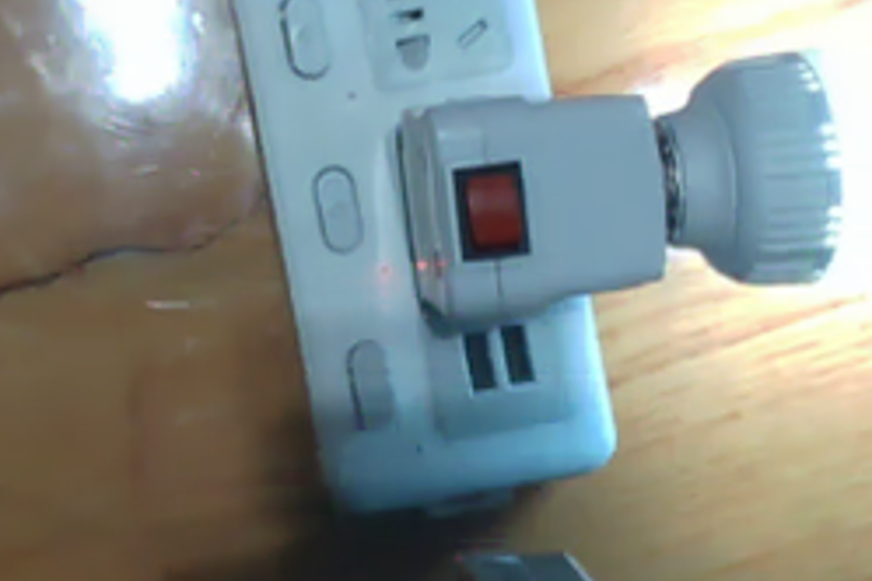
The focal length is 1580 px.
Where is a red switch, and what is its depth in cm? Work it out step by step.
Location: (488, 187)
Edge pixels: (487, 170), (497, 257)
Size in pixels = sqrt((497 - 487)^2 + (257 - 170)^2) = 88 px
Actual size: about 1.7 cm
Distance from the camera = focal length * actual size / size in pixels = 1580 * 1.7 / 88 = 30.5 cm
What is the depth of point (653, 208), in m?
0.312
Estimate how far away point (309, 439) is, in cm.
40.4
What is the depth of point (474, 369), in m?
0.373
